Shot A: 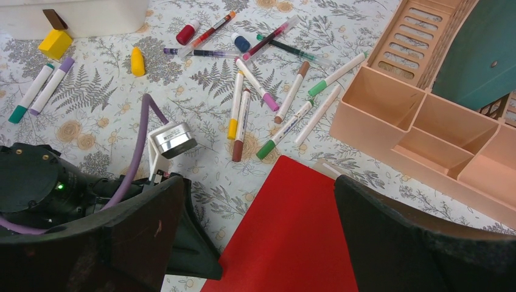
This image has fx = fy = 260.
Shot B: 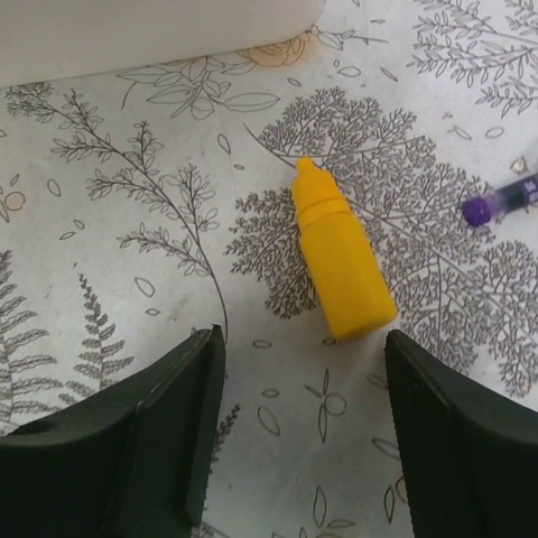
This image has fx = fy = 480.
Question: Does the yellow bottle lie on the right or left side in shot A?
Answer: left

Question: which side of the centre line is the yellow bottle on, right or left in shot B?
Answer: right

